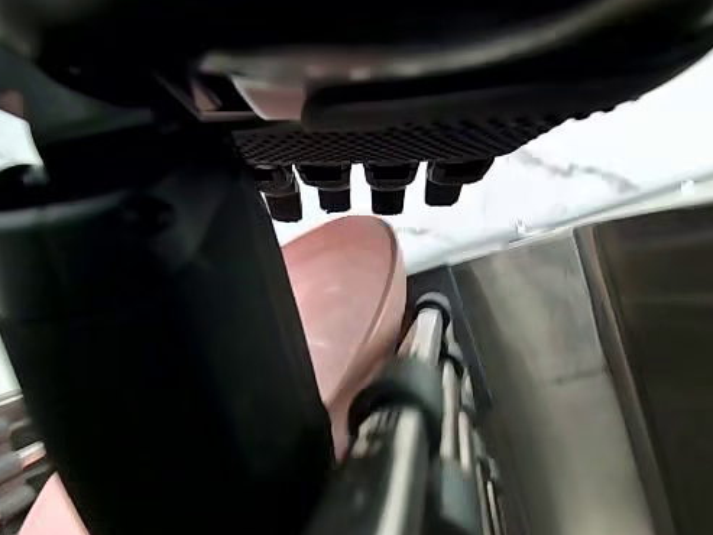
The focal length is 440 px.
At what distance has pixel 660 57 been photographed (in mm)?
58

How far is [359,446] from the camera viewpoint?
6.6cm

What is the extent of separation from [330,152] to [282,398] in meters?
0.049

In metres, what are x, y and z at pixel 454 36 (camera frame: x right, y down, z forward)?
(0.012, -0.027, 0.052)

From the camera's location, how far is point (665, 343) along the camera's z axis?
143 mm

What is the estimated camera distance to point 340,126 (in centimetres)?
7.0

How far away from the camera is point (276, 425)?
0.063m

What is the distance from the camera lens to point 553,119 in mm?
72

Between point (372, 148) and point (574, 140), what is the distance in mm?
337

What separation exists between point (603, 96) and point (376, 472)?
63 millimetres

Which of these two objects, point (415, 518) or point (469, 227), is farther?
point (469, 227)

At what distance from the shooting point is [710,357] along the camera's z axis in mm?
139

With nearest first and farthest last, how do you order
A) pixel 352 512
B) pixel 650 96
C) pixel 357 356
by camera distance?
1. pixel 352 512
2. pixel 357 356
3. pixel 650 96

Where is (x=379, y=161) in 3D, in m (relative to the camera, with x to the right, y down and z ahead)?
(0.005, -0.023, 0.095)

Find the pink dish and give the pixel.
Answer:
[347,304]

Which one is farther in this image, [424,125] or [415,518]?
[424,125]

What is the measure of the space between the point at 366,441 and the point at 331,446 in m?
0.011

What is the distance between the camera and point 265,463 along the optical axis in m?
0.062
